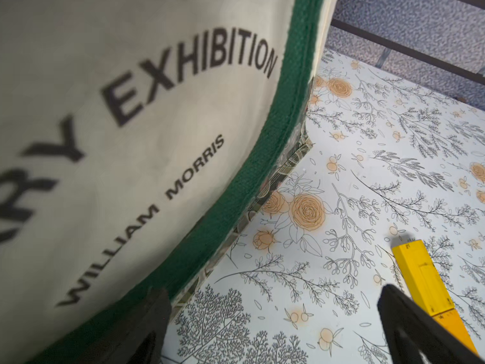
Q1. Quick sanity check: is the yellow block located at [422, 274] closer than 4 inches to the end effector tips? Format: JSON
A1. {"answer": false}

